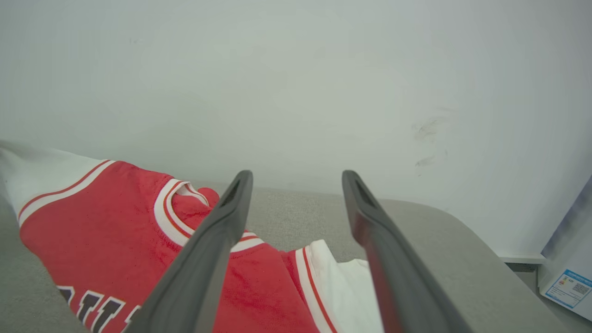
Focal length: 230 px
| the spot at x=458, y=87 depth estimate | 0.520 meters. |
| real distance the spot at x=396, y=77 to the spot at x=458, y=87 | 0.153 meters. |
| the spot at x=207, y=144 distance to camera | 0.605 meters. |
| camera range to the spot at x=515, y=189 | 0.624 meters. |
